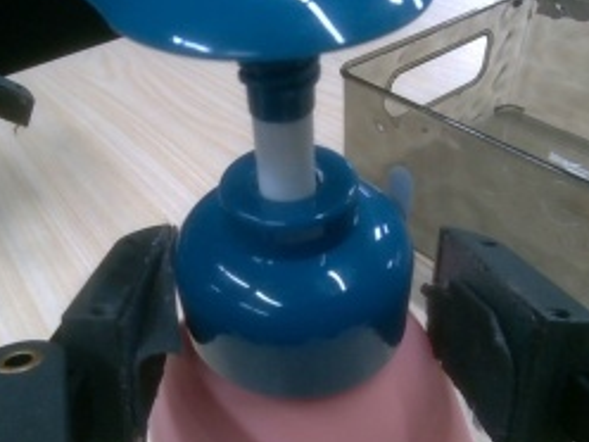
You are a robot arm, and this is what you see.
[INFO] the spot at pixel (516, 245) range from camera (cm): 20.1
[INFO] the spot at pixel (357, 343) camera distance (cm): 6.2
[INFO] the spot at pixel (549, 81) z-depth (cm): 32.6
